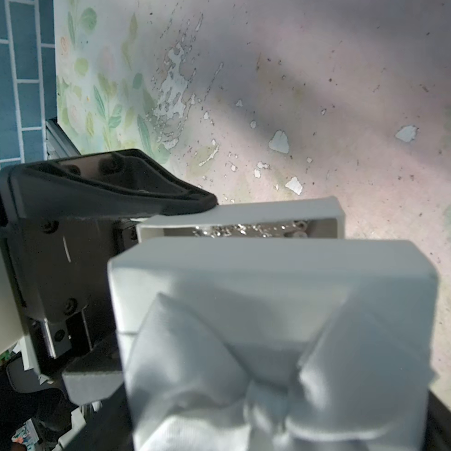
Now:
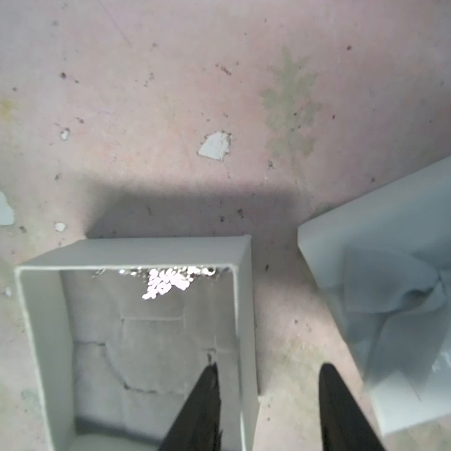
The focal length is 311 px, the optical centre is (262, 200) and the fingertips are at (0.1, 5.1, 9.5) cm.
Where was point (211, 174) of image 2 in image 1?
[399, 150]
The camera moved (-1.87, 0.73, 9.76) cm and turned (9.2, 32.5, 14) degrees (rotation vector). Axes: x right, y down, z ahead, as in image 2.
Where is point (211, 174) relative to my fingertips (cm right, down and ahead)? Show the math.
In image 1: (399, 150)
Lens distortion: small, but non-square pixels can throw off triangulation
Depth ≈ 12.1 cm
Right of the camera = (x − centre x) × depth ÷ focal length = (211 − 262) × 12.1 ÷ 311 = -2.0 cm
Down from the camera = (y − centre y) × depth ÷ focal length = (174 − 200) × 12.1 ÷ 311 = -1.0 cm
From the fingertips = (right, down, depth) − fingertips = (-2.0, -1.0, 12.1) − (0.1, 5.1, 9.5) = (-2.1, -6.1, 2.6) cm
Between the fingers? no
